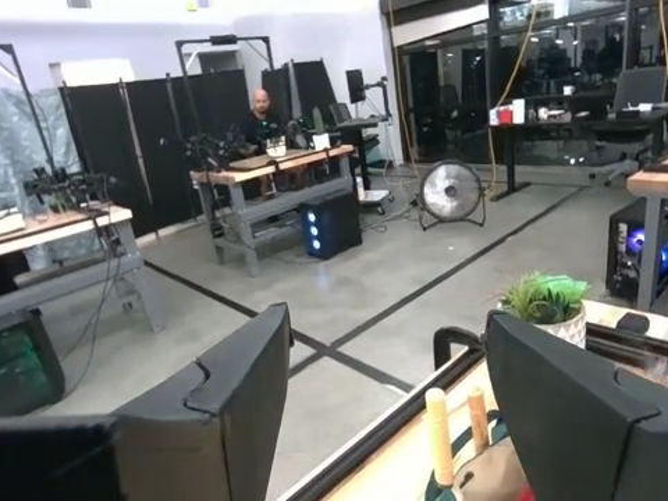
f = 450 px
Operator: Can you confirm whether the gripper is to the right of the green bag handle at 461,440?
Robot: Nope.
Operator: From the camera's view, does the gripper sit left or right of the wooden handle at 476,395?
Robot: Left.
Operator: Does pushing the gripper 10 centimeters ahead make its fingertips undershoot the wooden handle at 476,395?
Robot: Yep.
